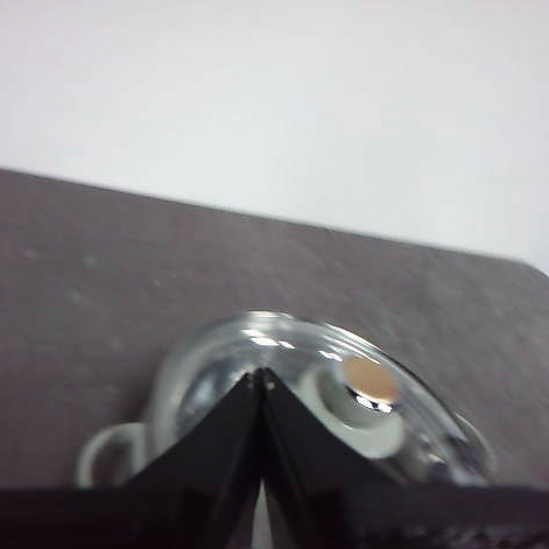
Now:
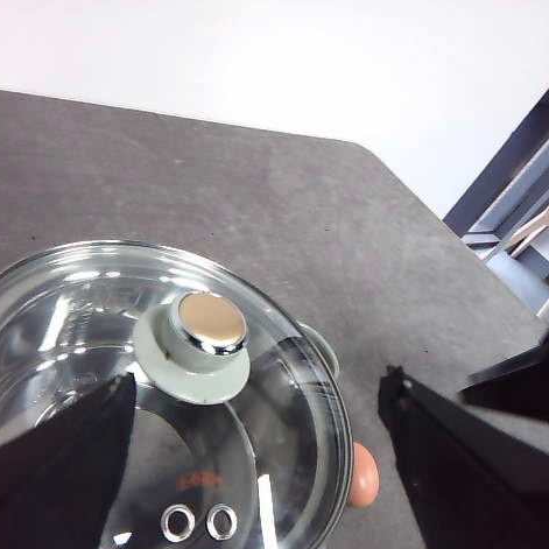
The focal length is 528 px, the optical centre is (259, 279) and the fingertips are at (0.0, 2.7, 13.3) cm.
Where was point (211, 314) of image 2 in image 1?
[370, 375]
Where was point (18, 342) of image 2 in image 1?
[209, 390]
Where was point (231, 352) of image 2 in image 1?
[385, 412]
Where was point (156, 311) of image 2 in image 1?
[322, 370]
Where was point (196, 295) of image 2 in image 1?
[358, 359]
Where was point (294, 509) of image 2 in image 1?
out of view
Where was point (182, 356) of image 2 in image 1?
[341, 407]
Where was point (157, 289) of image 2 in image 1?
[319, 362]
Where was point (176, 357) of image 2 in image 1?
[336, 409]
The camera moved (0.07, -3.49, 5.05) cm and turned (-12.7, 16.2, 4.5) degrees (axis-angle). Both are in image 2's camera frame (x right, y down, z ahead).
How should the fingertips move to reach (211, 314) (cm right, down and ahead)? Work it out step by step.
Match in image 1: (370, 375)
Lens distortion: small
Without the rotation = (370, 375) rotated by (12.7, -16.2, -4.5) degrees = (220, 253)
Shift in y = 253 - 314 = -61 px
Pixels from centre = 253 - 279 = -26 px
Depth = (focal length * move down - pixels from centre * move ahead) / shift = (528 * (-3.49) - (-26) * 5.05) / (-61) = (-1842.72 - (-131.3)) / (-61) = -1711.42 / (-61) = 28.1 cm
Right of the camera = (x - centre x) * depth / focal length = (211 - 259) * 28.1 / 528 = -2.6 cm
Down from the camera = (y - centre y) * depth / focal length = (314 - 279) * 28.1 / 528 = 1.9 cm
Offset = (right, down, depth) - fingertips = (-2.6, 1.9, 28.1) - (0.0, 2.7, 13.3) = (-2.6, -0.8, 14.8) cm
Between the fingers? no
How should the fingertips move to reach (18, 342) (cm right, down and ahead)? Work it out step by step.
Match in image 1: (209, 390)
Lens distortion: small
Without the rotation = (209, 390) rotated by (12.7, -16.2, -4.5) degrees = (57, 284)
Shift in y = 284 - 342 = -58 px
Pixels from centre = 284 - 279 = 5 px
Depth = (focal length * move down - pixels from centre * move ahead) / shift = (528 * (-3.49) - 5 * 5.05) / (-58) = (-1842.72 - 25.25) / (-58) = -1867.97 / (-58) = 32.2 cm
Right of the camera = (x - centre x) * depth / focal length = (18 - 259) * 32.2 / 528 = -14.7 cm
Down from the camera = (y - centre y) * depth / focal length = (342 - 279) * 32.2 / 528 = 3.8 cm
Offset = (right, down, depth) - fingertips = (-14.7, 3.8, 32.2) - (0.0, 2.7, 13.3) = (-14.7, 1.1, 18.9) cm
Between the fingers? no
